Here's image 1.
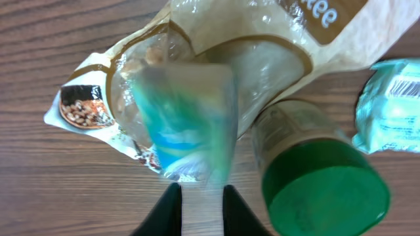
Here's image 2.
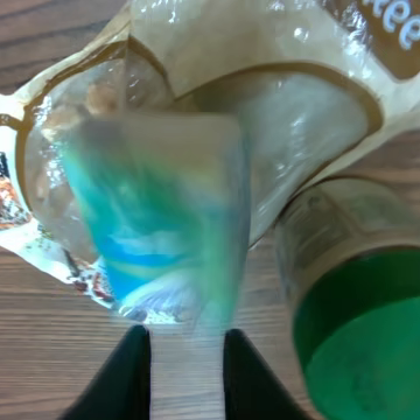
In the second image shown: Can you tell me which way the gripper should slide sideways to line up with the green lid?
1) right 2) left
1)
